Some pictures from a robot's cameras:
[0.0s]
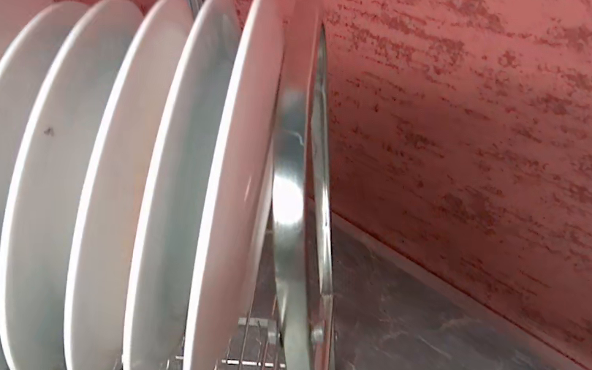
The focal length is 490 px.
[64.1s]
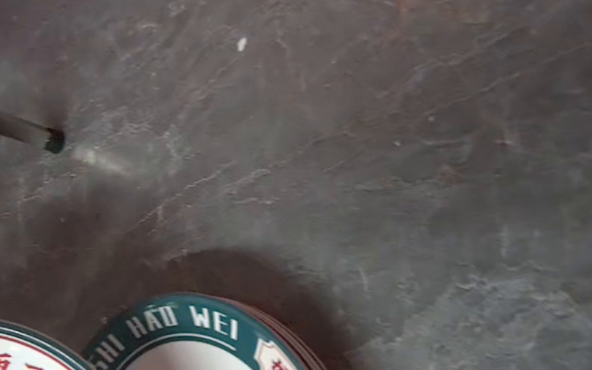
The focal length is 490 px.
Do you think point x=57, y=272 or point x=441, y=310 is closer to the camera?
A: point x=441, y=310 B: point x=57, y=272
A
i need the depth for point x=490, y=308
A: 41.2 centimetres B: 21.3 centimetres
B
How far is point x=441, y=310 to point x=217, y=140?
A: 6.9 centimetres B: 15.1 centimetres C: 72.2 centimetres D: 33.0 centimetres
B
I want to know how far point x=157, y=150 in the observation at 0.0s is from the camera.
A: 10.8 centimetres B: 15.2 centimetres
B
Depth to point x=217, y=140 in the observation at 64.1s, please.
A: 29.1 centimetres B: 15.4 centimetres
A
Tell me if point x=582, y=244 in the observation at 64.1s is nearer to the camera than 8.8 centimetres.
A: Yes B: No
B
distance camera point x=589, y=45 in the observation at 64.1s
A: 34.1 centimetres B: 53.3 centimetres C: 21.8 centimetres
C
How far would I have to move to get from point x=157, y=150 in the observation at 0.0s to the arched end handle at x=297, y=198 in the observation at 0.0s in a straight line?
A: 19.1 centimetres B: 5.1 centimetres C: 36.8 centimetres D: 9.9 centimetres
B
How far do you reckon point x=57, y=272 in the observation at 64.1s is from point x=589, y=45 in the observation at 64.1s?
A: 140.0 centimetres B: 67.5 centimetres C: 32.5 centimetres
C
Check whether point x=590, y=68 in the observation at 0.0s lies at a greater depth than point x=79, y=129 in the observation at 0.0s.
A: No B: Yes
B
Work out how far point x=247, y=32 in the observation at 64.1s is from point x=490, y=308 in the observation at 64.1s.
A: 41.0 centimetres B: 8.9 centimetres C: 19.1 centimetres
C
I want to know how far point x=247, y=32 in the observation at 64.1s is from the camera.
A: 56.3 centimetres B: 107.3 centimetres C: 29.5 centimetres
C
